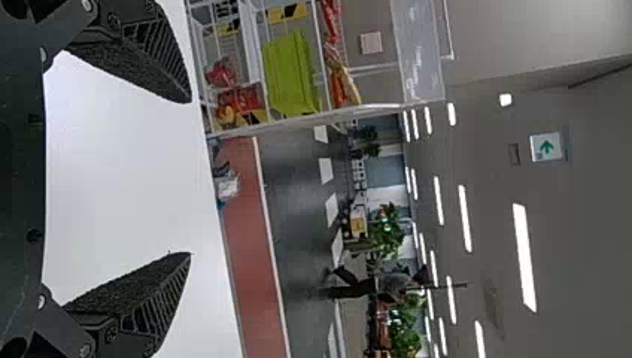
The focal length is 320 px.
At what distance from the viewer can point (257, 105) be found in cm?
152.5

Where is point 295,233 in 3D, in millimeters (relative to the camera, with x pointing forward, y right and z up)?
(4285, -270, -740)

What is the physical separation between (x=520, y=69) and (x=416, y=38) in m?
0.787

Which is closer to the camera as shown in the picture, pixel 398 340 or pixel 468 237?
pixel 468 237

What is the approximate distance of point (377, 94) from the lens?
201.6cm

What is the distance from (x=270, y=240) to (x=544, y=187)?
9.015ft

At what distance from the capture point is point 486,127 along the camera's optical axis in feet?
14.728

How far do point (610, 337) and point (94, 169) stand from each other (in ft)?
11.760

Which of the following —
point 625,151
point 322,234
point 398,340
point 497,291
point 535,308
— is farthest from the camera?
point 398,340

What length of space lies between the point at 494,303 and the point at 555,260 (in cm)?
246.1

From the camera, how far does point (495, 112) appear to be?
410.5 centimetres

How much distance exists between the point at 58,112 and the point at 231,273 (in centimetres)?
223.1

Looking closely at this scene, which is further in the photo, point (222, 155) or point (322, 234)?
point (322, 234)

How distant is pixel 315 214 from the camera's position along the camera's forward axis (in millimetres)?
5696

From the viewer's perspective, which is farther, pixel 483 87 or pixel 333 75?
pixel 483 87

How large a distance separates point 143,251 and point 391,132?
1110.8cm

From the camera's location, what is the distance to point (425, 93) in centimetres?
154.9

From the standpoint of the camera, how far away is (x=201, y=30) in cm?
213.1

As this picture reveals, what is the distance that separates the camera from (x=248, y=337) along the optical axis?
2.453 metres

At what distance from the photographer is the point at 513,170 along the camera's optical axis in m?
3.822

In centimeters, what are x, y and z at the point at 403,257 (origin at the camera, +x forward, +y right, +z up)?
(1019.6, 275.0, -252.3)

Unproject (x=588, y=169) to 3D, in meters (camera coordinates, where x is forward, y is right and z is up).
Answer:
(2.479, 2.110, 0.064)

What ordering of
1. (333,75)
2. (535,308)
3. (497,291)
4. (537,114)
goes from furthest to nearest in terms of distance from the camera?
(497,291), (535,308), (537,114), (333,75)
